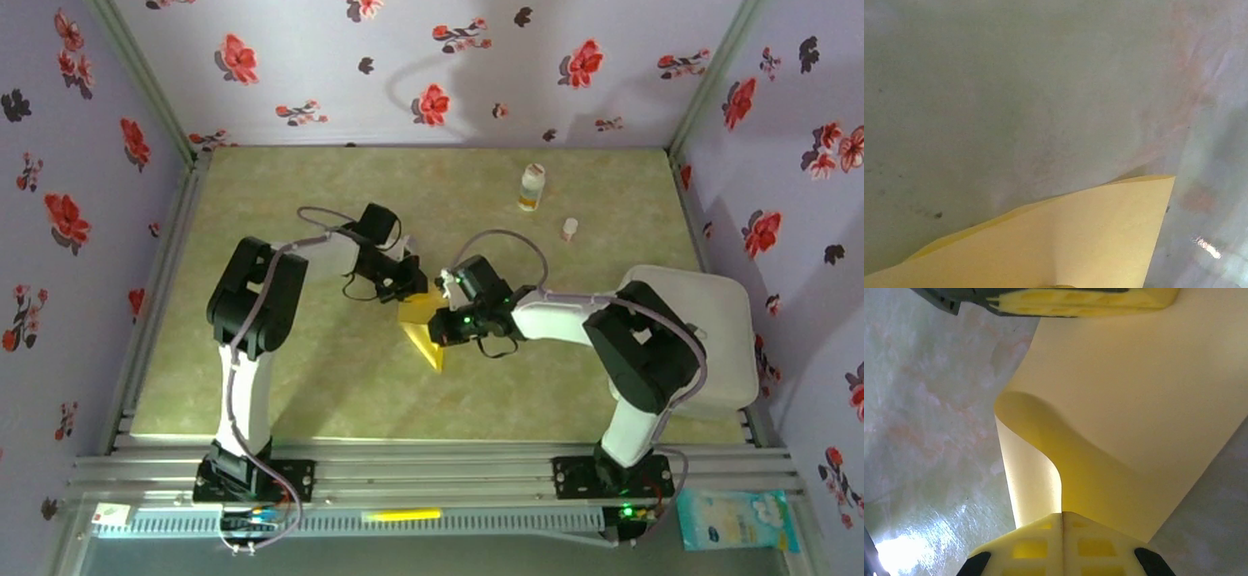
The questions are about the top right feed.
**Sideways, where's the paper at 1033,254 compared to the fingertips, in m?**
Left: 0.005 metres

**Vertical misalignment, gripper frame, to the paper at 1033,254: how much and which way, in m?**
Up: 0.016 metres

